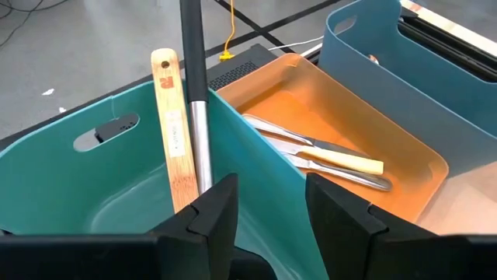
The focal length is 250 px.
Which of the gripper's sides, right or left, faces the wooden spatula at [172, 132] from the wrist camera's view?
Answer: Left.
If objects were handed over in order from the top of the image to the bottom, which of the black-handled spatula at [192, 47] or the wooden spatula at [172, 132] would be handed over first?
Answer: The black-handled spatula.
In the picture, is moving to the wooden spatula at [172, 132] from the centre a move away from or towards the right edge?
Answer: Away from.
